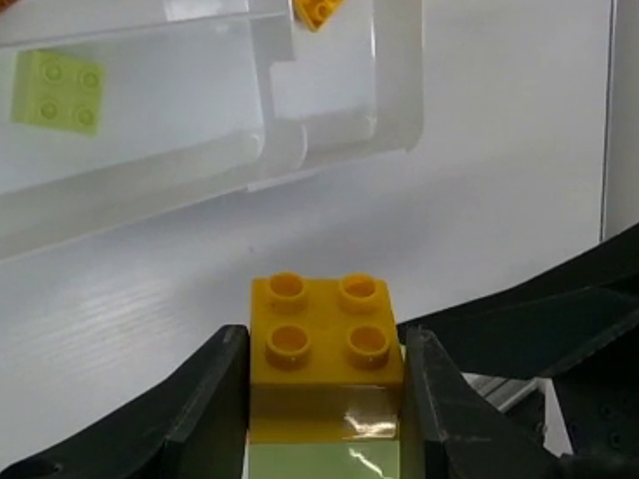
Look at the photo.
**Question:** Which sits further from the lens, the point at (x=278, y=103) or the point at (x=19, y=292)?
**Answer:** point at (x=278, y=103)

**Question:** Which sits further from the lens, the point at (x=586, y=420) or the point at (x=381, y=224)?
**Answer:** point at (x=381, y=224)

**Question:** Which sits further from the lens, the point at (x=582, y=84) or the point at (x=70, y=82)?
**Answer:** point at (x=582, y=84)

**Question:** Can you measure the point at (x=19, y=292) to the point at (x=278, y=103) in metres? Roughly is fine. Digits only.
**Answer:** 0.17

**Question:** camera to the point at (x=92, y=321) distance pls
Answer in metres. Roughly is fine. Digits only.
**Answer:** 0.35

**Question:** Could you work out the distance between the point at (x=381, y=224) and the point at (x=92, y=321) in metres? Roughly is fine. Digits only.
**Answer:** 0.21

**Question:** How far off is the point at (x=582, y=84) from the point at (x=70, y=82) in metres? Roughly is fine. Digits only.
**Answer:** 0.47

